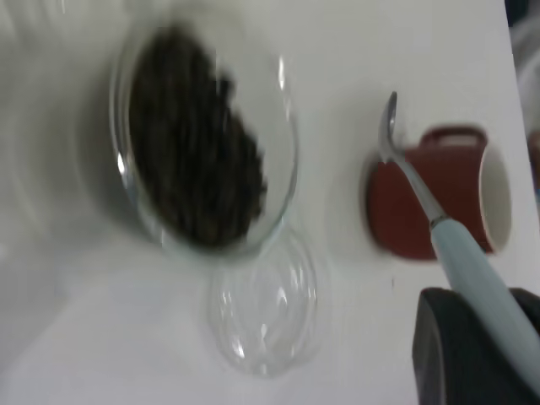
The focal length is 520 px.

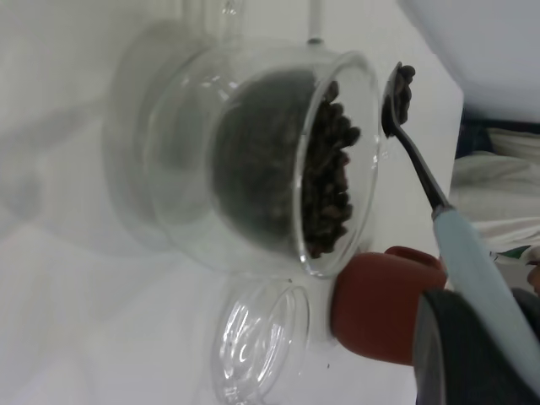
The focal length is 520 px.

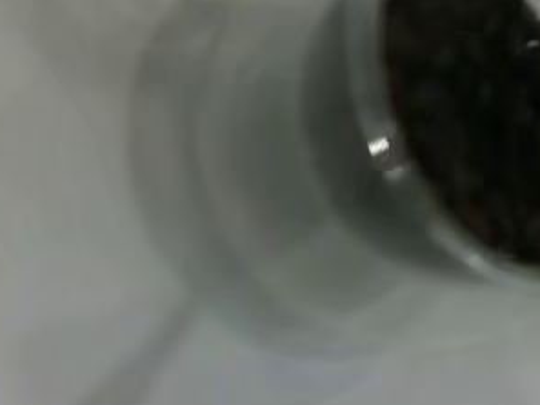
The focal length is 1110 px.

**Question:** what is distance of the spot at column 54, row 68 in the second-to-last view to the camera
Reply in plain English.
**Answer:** Close to 7 inches.

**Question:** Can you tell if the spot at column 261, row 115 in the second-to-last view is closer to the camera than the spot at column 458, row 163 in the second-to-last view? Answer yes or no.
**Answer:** Yes.

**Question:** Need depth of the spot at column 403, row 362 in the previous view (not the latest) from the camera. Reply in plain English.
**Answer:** That's 17 inches.

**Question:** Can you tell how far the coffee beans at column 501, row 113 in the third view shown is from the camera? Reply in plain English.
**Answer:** Estimated at 9 inches.

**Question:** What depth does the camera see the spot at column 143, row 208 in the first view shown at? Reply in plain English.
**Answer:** Estimated at 6 inches.

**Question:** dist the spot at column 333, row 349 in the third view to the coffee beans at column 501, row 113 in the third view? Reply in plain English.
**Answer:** I get 3 inches.

